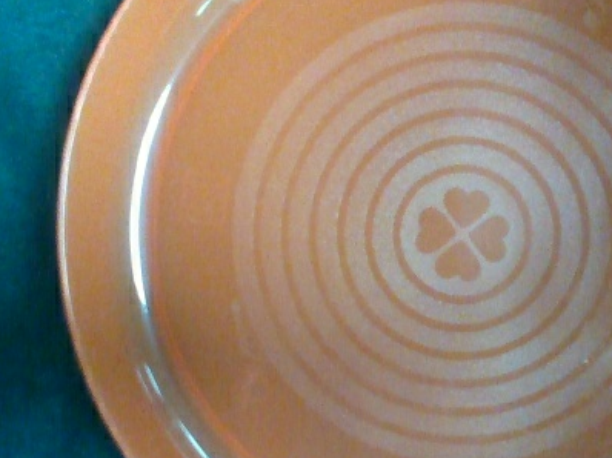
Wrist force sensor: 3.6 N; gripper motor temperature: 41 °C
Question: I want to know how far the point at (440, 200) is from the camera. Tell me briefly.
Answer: Its depth is about 22.8 centimeters.

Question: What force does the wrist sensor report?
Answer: The wrist sensor reports a force of 3.6 N.

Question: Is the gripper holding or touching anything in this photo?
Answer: No gripper is visible in the photo, and nothing is seen being held or touched.

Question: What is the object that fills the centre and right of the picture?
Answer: An orange plate

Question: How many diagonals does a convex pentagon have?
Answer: A convex pentagon has five diagonals.

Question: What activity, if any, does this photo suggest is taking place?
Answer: No clear task is visible

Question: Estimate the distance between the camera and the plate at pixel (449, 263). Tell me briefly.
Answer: Roughly 22.7 centimeters.

